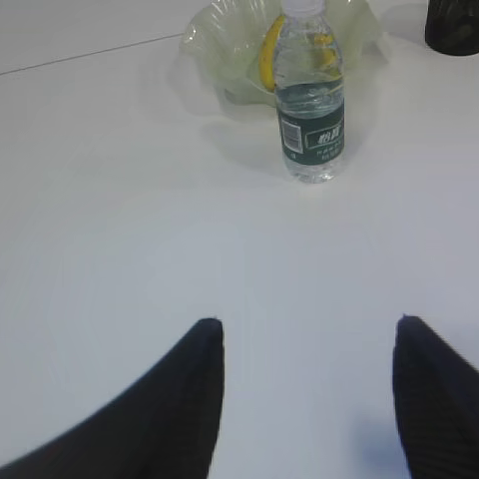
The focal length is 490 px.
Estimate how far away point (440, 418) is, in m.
0.085
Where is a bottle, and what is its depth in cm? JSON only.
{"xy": [308, 60], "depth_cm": 37.7}
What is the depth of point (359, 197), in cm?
45.2
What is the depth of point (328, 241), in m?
0.422
